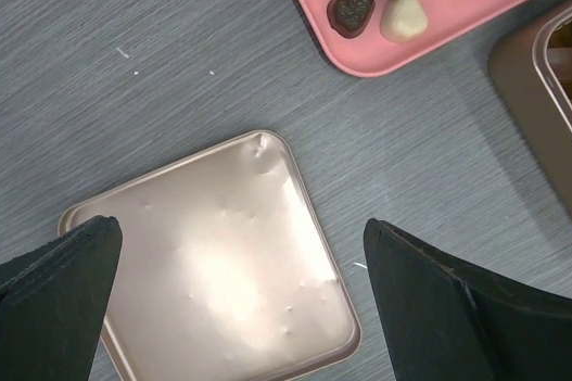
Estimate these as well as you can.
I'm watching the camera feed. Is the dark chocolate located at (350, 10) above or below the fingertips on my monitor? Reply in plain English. The dark chocolate located at (350, 10) appears above the fingertips in the photo.
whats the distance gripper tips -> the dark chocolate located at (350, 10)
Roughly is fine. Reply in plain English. Looks like 8 inches.
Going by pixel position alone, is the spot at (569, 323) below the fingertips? Yes.
